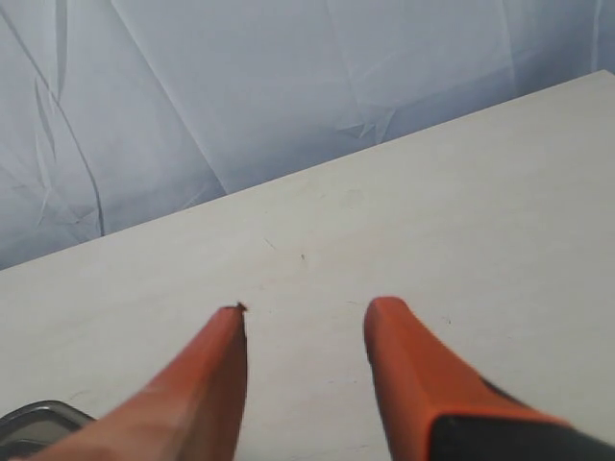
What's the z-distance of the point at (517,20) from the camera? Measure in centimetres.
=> About 63.0 centimetres.
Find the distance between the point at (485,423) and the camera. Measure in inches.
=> About 2.6 inches.
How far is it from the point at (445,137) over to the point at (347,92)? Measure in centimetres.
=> About 15.2 centimetres.
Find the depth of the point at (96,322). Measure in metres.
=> About 0.581 metres.
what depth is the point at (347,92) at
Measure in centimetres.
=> About 67.9 centimetres.
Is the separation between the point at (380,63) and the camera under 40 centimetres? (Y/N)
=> N.
